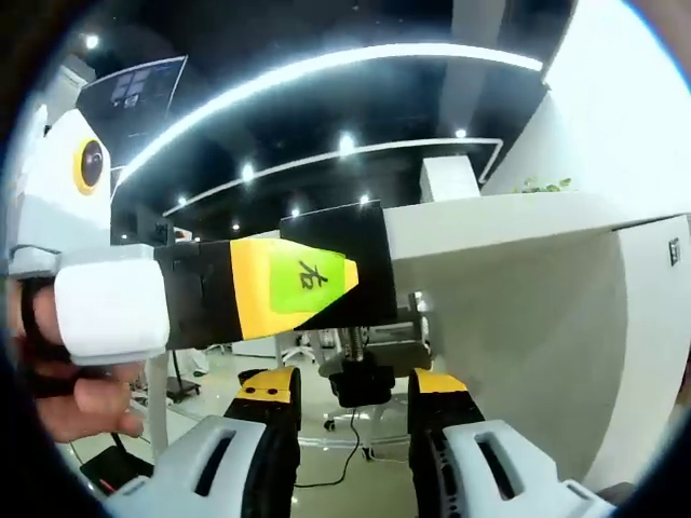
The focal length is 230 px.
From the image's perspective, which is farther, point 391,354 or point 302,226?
point 391,354

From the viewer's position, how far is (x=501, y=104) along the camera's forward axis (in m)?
2.197

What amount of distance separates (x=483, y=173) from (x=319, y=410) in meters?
4.637

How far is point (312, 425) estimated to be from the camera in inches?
39.87

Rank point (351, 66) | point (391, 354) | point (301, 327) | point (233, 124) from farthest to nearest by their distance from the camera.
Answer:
1. point (233, 124)
2. point (351, 66)
3. point (391, 354)
4. point (301, 327)

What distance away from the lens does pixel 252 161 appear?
307.2 cm

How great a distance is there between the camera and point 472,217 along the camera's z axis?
0.312 ft

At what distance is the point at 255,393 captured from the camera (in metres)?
0.073

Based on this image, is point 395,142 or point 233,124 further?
point 395,142

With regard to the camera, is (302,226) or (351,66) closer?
(302,226)

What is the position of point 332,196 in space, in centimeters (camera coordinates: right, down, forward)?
(-48.5, -124.4, 435.8)

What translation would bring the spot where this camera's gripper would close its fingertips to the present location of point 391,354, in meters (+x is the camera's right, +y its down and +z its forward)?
(0.151, 0.386, 0.869)

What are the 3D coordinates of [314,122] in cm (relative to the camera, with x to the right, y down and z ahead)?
(-55.9, -183.6, 261.0)

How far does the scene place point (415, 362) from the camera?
3.029 ft

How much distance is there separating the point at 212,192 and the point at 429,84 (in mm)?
3873

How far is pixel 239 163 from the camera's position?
9.955ft

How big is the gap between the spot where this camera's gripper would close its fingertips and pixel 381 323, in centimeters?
4.5

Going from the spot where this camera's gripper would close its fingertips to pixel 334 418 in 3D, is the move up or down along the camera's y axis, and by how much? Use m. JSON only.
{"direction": "down", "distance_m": 0.839}

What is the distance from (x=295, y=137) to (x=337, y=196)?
1735 millimetres

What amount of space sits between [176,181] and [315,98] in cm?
282.5

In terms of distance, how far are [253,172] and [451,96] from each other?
3.221 metres

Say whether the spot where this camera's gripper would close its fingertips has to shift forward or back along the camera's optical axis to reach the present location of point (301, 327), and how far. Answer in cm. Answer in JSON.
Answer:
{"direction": "back", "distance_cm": 2.9}

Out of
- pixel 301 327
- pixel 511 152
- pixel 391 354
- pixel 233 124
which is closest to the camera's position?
pixel 301 327

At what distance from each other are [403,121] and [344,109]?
85.6cm

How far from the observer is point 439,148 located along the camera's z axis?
3.178m

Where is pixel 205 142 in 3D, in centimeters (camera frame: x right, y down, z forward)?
(-214.2, -166.4, 239.7)

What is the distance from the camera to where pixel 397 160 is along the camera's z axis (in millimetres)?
3462
